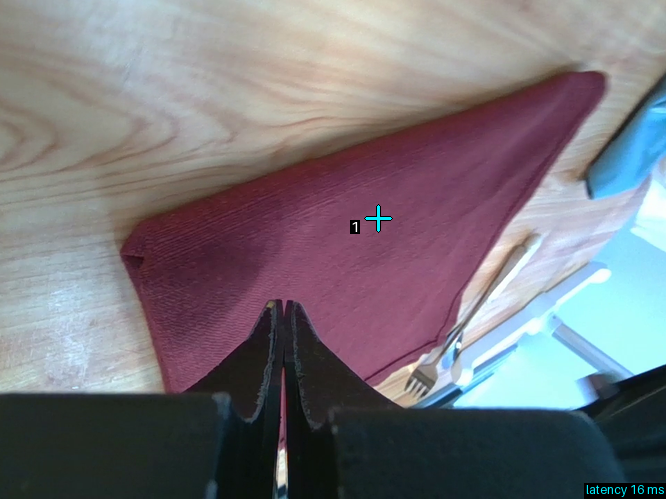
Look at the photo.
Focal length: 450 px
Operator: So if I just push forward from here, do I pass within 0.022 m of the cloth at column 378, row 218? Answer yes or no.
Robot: No
